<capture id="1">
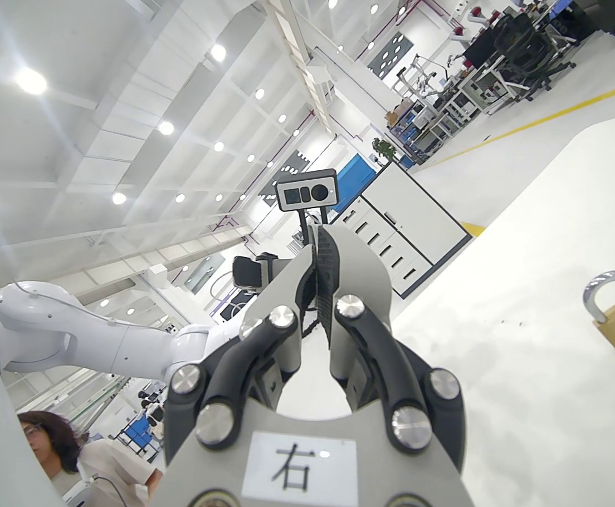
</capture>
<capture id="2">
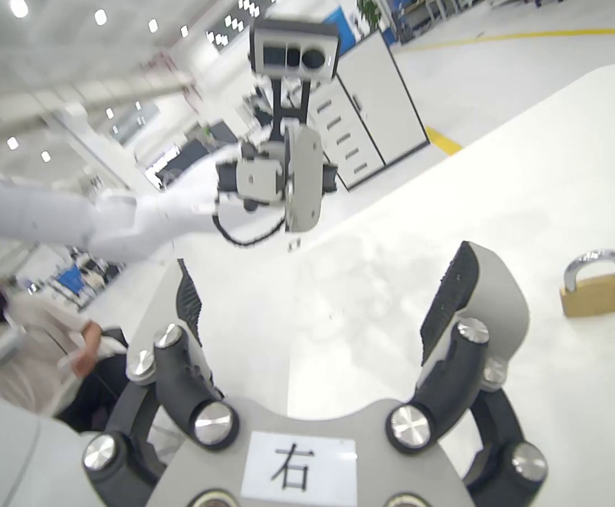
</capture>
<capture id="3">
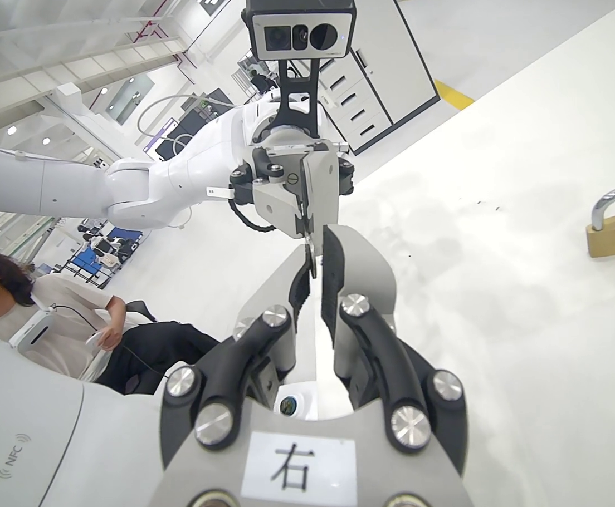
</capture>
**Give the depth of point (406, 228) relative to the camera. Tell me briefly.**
Its depth is about 1.2 feet.

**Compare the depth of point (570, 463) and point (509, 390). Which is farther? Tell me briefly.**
Point (509, 390) lies farther out.

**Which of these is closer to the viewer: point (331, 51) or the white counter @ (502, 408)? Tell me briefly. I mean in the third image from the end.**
That would be the white counter @ (502, 408).

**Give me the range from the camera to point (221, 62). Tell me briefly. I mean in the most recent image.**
Approximately 18.2 feet.

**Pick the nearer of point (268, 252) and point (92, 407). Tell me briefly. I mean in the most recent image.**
Should be point (92, 407).

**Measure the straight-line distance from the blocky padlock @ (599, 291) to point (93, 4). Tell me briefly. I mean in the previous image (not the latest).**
~19.3 feet

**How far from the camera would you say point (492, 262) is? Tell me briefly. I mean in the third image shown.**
Looks like 0.8 feet.

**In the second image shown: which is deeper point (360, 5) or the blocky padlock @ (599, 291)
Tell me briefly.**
Point (360, 5) is more distant.

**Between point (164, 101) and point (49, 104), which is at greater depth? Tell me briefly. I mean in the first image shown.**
My answer is point (164, 101).

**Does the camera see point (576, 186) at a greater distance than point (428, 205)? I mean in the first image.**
no

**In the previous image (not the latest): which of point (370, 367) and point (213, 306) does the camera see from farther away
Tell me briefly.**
Point (213, 306), by depth.

